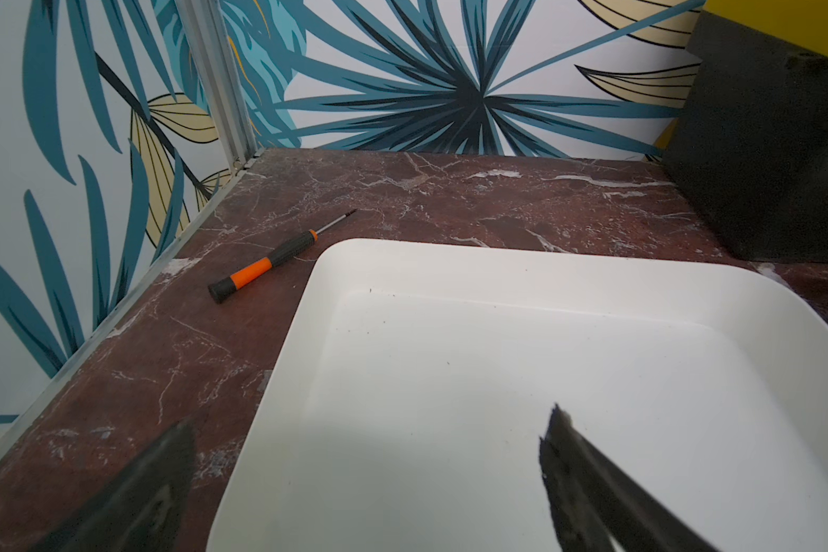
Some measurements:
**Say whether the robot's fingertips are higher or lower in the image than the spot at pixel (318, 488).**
In the image, the robot's fingertips appear higher than the spot at pixel (318, 488).

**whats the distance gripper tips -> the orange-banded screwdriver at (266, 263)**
21.0 cm from the fingertips.

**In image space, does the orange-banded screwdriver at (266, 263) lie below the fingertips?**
No.

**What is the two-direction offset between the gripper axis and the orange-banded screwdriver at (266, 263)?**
Move the gripper 8.0 cm left and 6.1 cm down.

